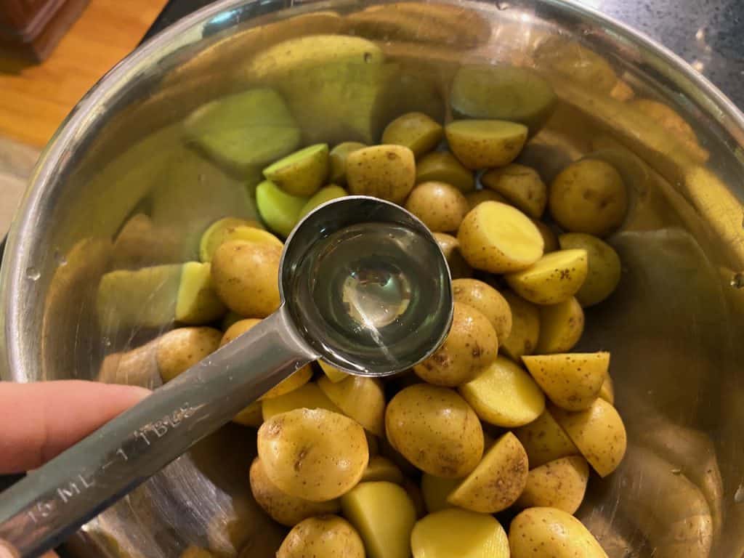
Width of the oil in measuring spoon greater than 0.03 metres? (Y/N)
=> Y
Would a 0.07 metres slot accommodate the yukon gold potato at (312,453) widthwise? (Y/N)
=> Y
